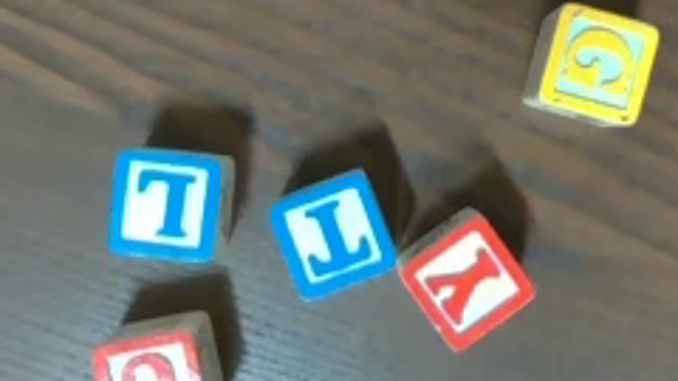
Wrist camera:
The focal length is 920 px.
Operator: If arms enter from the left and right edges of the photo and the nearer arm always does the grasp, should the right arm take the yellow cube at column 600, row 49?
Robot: yes
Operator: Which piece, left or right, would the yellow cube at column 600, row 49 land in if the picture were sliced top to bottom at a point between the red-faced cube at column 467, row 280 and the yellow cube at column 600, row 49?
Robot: right
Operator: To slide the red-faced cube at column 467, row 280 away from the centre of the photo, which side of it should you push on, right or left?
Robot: left
